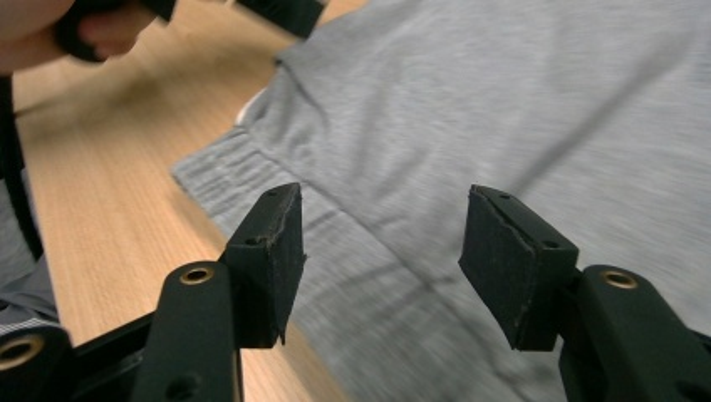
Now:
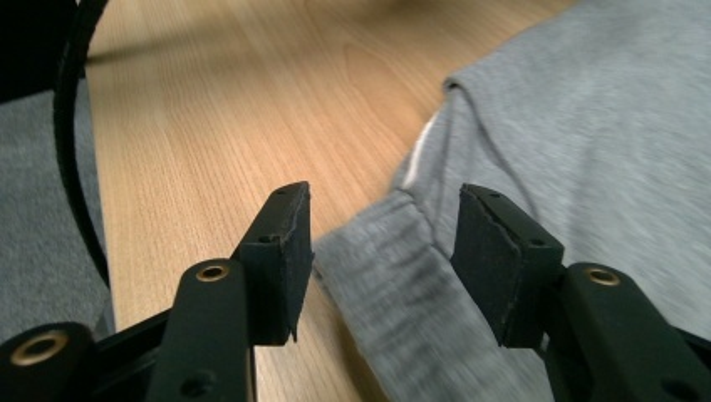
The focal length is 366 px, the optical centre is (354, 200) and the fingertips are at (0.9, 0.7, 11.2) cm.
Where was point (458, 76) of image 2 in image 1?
[280, 55]
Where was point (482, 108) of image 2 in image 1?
[297, 71]
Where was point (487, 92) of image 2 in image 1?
[300, 61]
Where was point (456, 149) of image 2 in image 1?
[277, 97]
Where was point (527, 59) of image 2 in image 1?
[329, 37]
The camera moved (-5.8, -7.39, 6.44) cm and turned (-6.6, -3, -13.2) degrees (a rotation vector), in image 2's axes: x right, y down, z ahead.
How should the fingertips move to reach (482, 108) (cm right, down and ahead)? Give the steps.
Same point in image 1: (297, 71)
Lens distortion: small
Without the rotation = (297, 71) rotated by (6.6, 3, 13.2) degrees = (351, 14)
Shift in x = 351 - 482 = -131 px
Pixels from centre = 351 - 354 = -3 px
Depth = (focal length * move right - pixels from centre * move ahead) / shift = (366 * (-5.8) - (-3) * 6.44) / (-131) = (-2122.8 - (-19.32)) / (-131) = -2103.48 / (-131) = 16.1 cm
Right of the camera = (x - centre x) * depth / focal length = (482 - 354) * 16.1 / 366 = 5.6 cm
Down from the camera = (y - centre y) * depth / focal length = (108 - 200) * 16.1 / 366 = -4.0 cm
Offset = (right, down, depth) - fingertips = (5.6, -4.0, 16.1) - (0.9, 0.7, 11.2) = (4.7, -4.7, 4.9) cm
If I closed now, would that point be between the fingertips? no
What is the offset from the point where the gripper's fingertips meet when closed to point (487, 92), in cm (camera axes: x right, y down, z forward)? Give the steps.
Same point in image 1: (300, 61)
Lens distortion: small
Without the rotation = (300, 61) rotated by (6.6, 3, 13.2) degrees = (357, 4)
Shift in x = 357 - 487 = -130 px
Pixels from centre = 357 - 354 = 3 px
Depth = (focal length * move right - pixels from centre * move ahead) / shift = (366 * (-5.8) - 3 * 6.44) / (-130) = (-2122.8 - 19.32) / (-130) = -2142.12 / (-130) = 16.5 cm
Right of the camera = (x - centre x) * depth / focal length = (487 - 354) * 16.5 / 366 = 6.0 cm
Down from the camera = (y - centre y) * depth / focal length = (92 - 200) * 16.5 / 366 = -4.9 cm
Offset = (right, down, depth) - fingertips = (6.0, -4.9, 16.5) - (0.9, 0.7, 11.2) = (5.1, -5.6, 5.3) cm
If I closed now, would that point be between the fingertips? no
